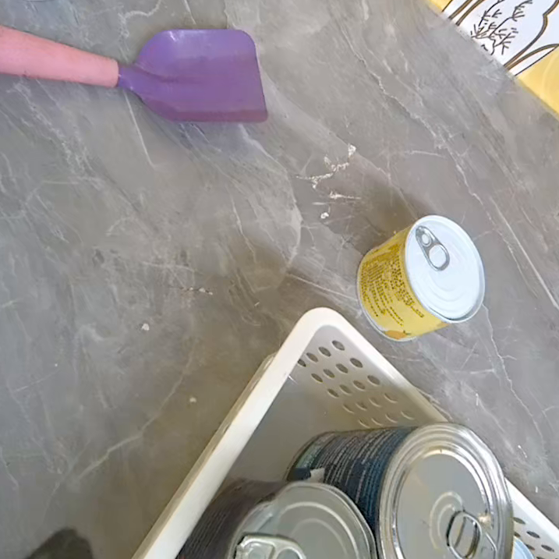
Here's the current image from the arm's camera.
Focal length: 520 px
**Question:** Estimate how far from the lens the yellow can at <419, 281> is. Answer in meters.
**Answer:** 0.359 m.

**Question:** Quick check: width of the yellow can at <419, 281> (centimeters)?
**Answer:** 9.3 cm.

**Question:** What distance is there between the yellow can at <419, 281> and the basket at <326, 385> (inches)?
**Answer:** 3.6 in.

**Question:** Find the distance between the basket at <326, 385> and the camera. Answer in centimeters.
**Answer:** 34.0 cm.

